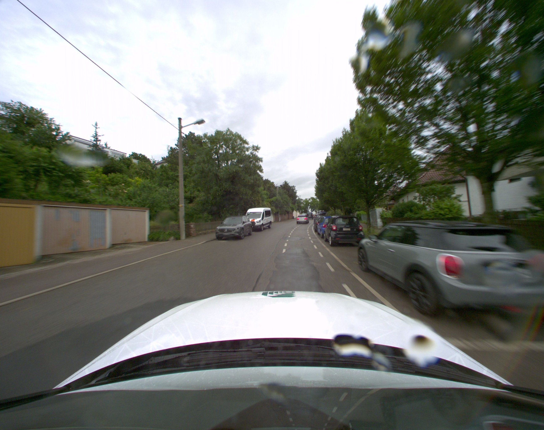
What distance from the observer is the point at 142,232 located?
1398 centimetres

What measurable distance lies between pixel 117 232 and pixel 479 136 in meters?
16.5

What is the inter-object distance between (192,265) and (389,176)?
34.8 ft

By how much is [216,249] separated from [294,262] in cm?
468

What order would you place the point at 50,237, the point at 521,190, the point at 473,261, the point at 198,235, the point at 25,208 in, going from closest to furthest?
1. the point at 473,261
2. the point at 25,208
3. the point at 50,237
4. the point at 521,190
5. the point at 198,235

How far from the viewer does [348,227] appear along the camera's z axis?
10.0 meters

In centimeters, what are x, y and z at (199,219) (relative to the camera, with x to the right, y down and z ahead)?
(-936, 66, 2484)

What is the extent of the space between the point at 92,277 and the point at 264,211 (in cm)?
1747

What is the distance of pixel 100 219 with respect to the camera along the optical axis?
1076cm

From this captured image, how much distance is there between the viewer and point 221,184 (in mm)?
25020

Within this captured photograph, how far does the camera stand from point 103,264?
7.07 metres

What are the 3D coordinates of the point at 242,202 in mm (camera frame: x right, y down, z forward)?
(-4273, -1499, 26265)

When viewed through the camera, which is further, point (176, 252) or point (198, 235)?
point (198, 235)

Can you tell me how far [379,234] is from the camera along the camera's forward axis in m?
4.97

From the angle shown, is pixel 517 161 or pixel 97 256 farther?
pixel 97 256

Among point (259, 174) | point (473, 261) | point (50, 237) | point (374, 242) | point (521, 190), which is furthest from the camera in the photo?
point (259, 174)

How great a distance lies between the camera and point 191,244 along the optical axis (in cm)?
1198

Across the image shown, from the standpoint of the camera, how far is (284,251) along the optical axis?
900 cm

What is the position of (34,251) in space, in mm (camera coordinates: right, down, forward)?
(-9099, 1398, 7688)

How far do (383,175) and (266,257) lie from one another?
290 inches

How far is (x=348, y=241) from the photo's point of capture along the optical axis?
9950 mm

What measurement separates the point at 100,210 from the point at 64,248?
2.30m

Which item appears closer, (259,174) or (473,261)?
(473,261)
